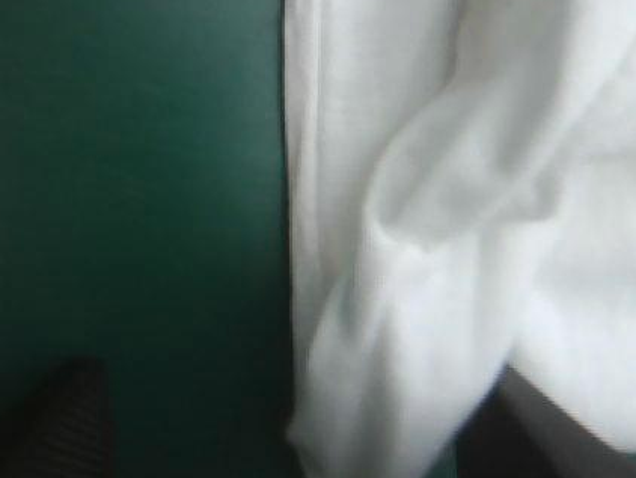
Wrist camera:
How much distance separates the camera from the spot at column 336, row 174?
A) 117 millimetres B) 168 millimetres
A
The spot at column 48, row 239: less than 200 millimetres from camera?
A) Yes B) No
A
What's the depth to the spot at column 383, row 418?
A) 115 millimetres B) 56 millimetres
A
